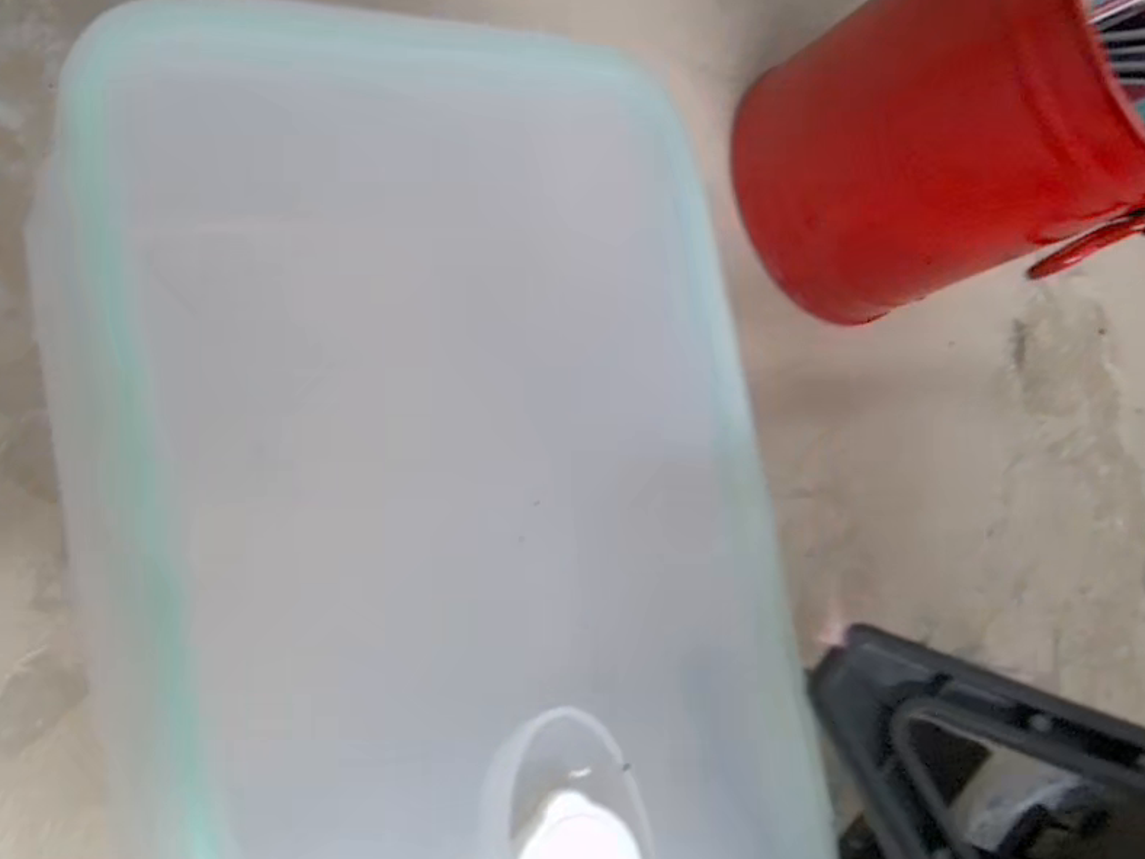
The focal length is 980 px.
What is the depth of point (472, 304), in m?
0.184
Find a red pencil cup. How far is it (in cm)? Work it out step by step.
Location: (946, 146)
Opposite edges: (740, 207), (1097, 38)
Apparent size = √((1097 - 740)² + (207 - 38)²) = 395 px
Real size ≈ 11.0 cm
Depth = focal length · real size / apparent size = 980 · 11.0 / 395 = 27.3 cm
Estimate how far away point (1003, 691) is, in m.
0.161
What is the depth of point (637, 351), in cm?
20.0
